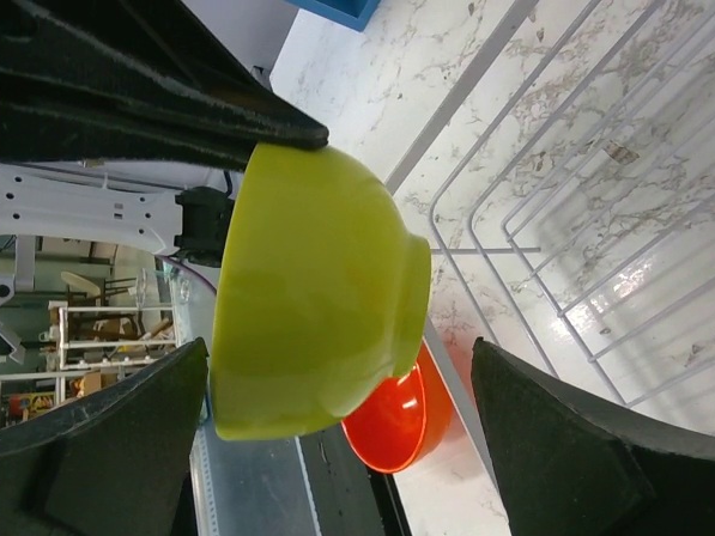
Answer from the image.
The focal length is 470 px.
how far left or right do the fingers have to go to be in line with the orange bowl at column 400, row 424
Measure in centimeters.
4.9 centimeters to the right.
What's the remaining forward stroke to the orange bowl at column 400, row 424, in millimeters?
83 millimeters.
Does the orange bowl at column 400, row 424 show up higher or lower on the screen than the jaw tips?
Lower.
